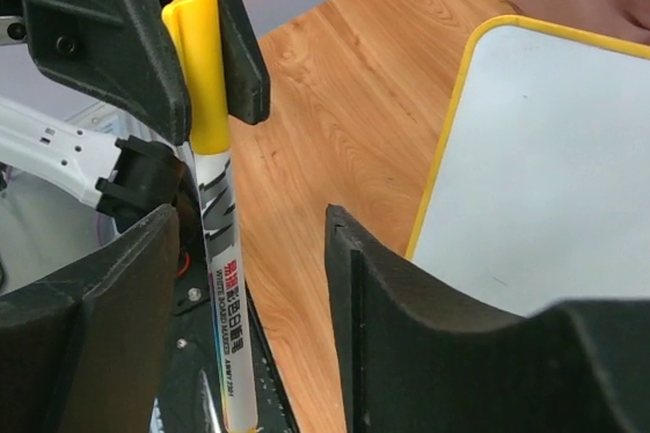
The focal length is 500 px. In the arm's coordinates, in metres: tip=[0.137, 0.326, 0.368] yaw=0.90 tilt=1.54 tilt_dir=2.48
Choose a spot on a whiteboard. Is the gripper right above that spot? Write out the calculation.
Whiteboard: at (594, 200)
Where the gripper would land: (251, 217)
Error right in the image ≈ 0.148 m
Error up in the image ≈ 0.078 m
Image right, in the arm's axes = (cos(yaw), sin(yaw)) = (cos(0.90), sin(0.90)) = (0.622, 0.783)
Image up, in the arm's axes = (-sin(yaw), cos(yaw)) = (-0.783, 0.622)
Move = error right * image right + error up * image up = 0.148 * (0.622, 0.783) + 0.078 * (-0.783, 0.622) = (0.031, 0.164) m
Goal = tip + move = (0.137, 0.326) + (0.031, 0.164) = (0.168, 0.490) m
Length of the move = sqrt(0.031^2 + 0.164^2) = 0.167 m
Lined up (within 0.02 m)? 0.167 >= 0.02, so no
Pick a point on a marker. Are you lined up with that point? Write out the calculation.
Marker: at (191, 22)
Where the gripper would land: (251, 217)
Error right in the image ≈ 0.005 m (measured parallel to the ground, though from here the point appears left of the landing spot)
Error up in the image ≈ 0.022 m
Image right, in the arm's axes = (cos(yaw), sin(yaw)) = (cos(0.90), sin(0.90)) = (0.622, 0.783)
Image up, in the arm's axes = (-sin(yaw), cos(yaw)) = (-0.783, 0.622)
Move = error right * image right + error up * image up = 0.005 * (0.622, 0.783) + 0.022 * (-0.783, 0.622) = (-0.014, 0.018) m
Goal = tip + move = (0.137, 0.326) + (-0.014, 0.018) = (0.123, 0.344) m
Length of the move = sqrt((-0.014)^2 + 0.018^2) = 0.023 m
Lined up (within 0.02 m)? 0.023 >= 0.02, so no
